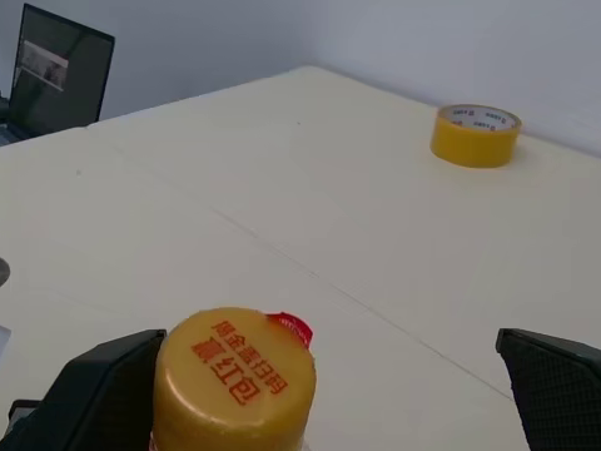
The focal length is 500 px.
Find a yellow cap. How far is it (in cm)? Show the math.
Pixel: (234, 373)
Edge pixels: (154, 396), (311, 402)
Span in pixels = √((311 − 154)² + (402 − 396)²) = 157 px
True span ≈ 2.9 cm
Depth = focal length × true span / span in pixels = 500 × 2.9 / 157 = 9.2 cm
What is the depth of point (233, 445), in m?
0.085
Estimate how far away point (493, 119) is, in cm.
54.9
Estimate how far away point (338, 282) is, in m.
0.369
